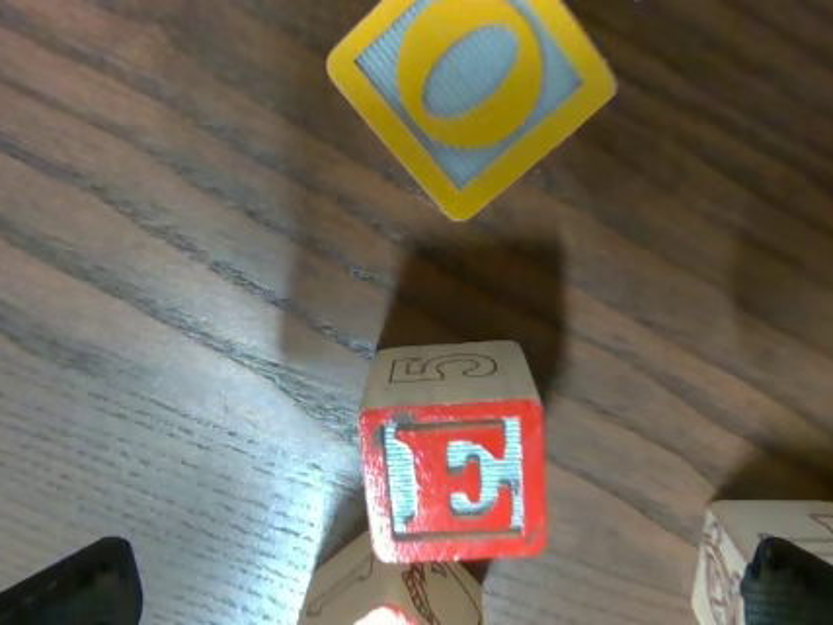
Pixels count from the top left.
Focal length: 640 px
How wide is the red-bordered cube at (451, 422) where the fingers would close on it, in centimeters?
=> 2.9
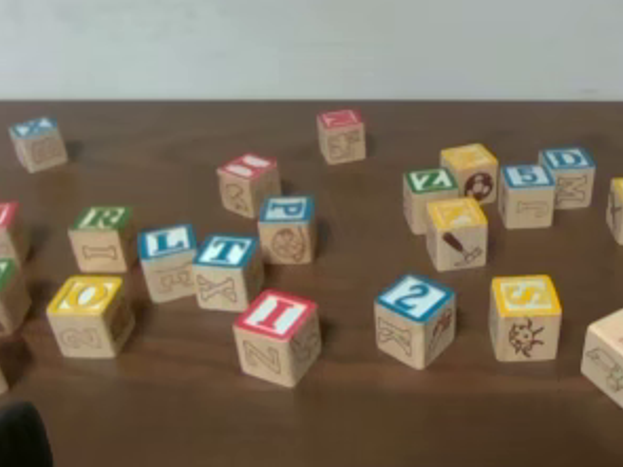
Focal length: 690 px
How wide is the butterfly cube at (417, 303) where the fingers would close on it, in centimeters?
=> 4.2
